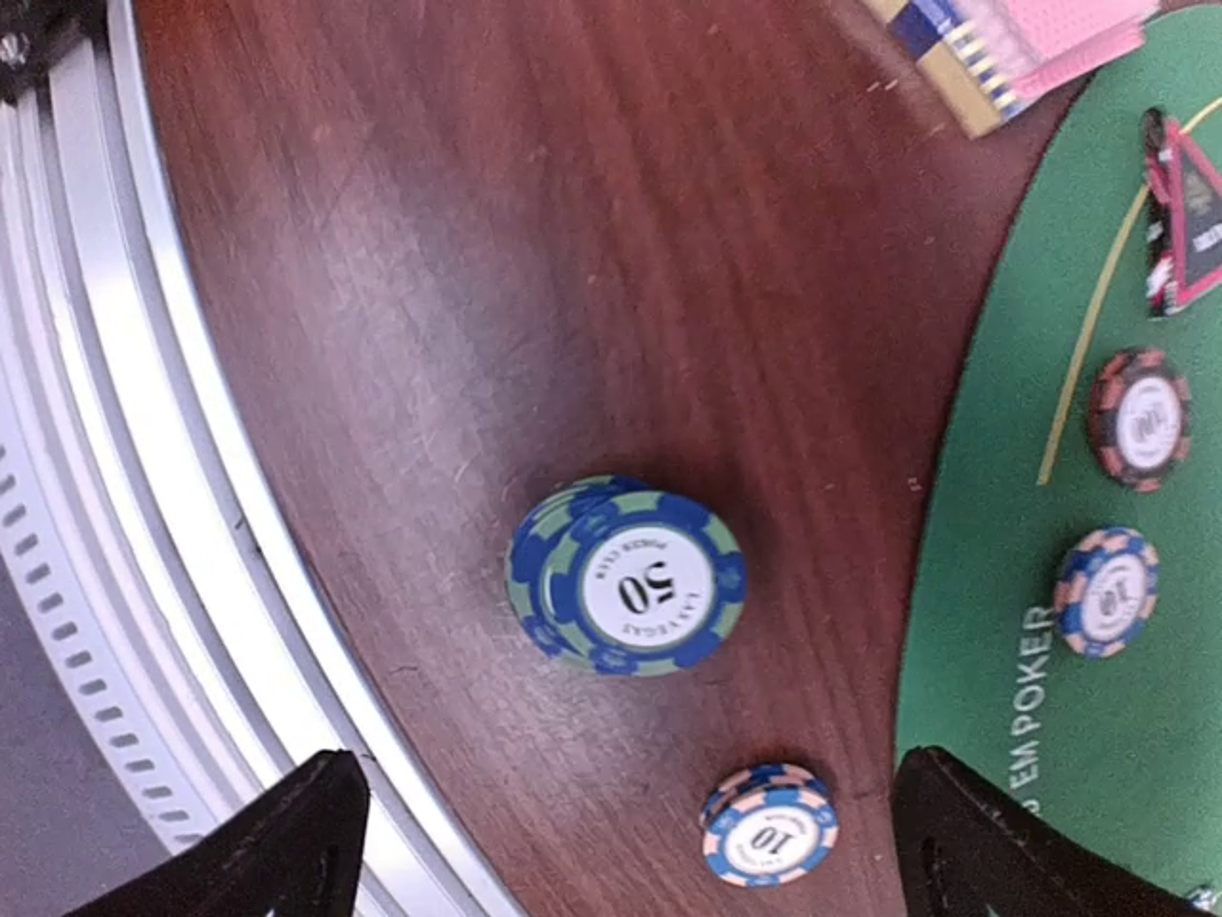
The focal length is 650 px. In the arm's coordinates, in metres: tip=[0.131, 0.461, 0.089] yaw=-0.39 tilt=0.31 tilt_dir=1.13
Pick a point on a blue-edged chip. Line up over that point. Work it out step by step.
Blue-edged chip: at (1104, 597)
Spot straight below the gripper: (624, 635)
Offset right in the image ≈ 0.144 m
Offset up in the image ≈ 0.003 m
Image right, in the arm's axes = (cos(yaw), sin(yaw)) = (cos(-0.39), sin(-0.39)) = (0.925, -0.380)
Image up, in the arm's axes = (-sin(yaw), cos(yaw)) = (0.380, 0.925)
Move = offset right × image right + offset up × image up = 0.144 × (0.925, -0.380) + 0.003 × (0.380, 0.925) = (0.134, -0.052) m
Target = tip + move = (0.131, 0.461) + (0.134, -0.052) = (0.265, 0.409) m
Distance to move = √(0.134² + (-0.052)²) = 0.144 m
Lined up already (within 0.02 m)? 0.144 ≥ 0.02, so no
